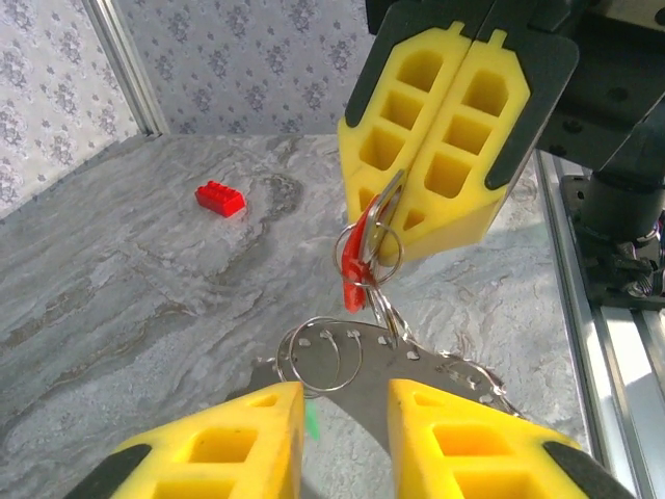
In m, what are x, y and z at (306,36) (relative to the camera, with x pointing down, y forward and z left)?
(-0.344, 0.654, 0.051)

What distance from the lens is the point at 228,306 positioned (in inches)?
15.43

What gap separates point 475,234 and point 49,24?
80.2cm

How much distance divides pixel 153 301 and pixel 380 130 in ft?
1.20

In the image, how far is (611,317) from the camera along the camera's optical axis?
1.078 feet

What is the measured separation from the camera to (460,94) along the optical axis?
0.11 meters

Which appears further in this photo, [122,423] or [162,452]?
[122,423]

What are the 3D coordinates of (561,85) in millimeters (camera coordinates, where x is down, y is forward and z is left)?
(-41, 100, -56)

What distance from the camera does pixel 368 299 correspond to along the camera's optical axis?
122mm

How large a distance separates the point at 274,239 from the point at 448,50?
37.1cm

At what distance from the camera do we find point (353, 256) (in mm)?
111

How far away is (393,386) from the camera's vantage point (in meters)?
0.09

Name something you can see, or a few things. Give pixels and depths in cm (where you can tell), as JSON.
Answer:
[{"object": "red-headed key", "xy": [355, 272], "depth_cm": 11.3}, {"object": "keyring", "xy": [324, 356]}]

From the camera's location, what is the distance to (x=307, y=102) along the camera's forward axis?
728mm

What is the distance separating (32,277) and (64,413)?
0.727 feet

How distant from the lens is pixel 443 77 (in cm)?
11.0

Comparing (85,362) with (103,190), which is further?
(103,190)

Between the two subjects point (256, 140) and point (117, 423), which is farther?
point (256, 140)
